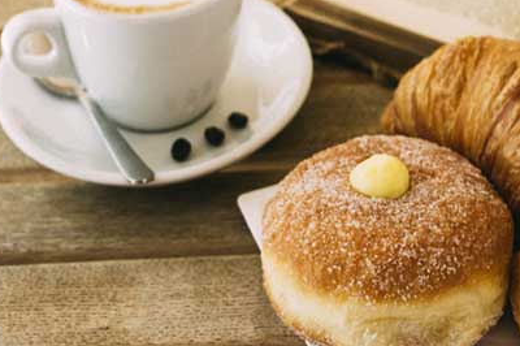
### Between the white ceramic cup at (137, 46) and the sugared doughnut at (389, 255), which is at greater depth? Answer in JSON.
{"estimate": "white ceramic cup"}

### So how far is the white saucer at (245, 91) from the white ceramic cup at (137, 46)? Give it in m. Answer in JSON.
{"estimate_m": 0.08}

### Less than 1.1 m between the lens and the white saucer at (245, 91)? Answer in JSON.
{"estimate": true}

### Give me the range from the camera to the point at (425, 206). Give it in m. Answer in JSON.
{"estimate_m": 0.53}

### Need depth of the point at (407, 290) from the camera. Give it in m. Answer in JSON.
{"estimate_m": 0.51}

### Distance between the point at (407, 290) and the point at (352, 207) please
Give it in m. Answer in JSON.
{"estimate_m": 0.04}

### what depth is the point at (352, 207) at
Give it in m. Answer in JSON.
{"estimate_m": 0.53}

